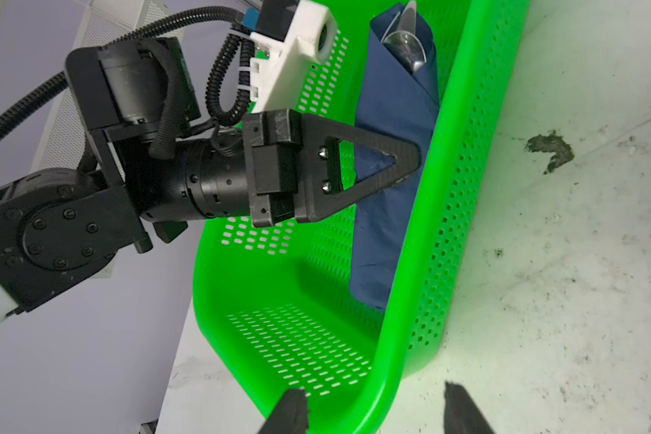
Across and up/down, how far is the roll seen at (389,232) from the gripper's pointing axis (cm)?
The gripper should go 1.7 centimeters to the right and 4.5 centimeters down.

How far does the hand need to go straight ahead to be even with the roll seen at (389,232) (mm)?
Roughly 152 millimeters.

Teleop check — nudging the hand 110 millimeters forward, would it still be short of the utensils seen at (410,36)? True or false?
True.

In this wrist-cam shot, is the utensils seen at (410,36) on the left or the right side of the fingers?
right

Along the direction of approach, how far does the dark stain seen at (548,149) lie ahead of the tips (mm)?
Something like 167 millimeters.

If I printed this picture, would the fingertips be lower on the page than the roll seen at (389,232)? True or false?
True.

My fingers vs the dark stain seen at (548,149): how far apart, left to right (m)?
0.123 meters to the right.

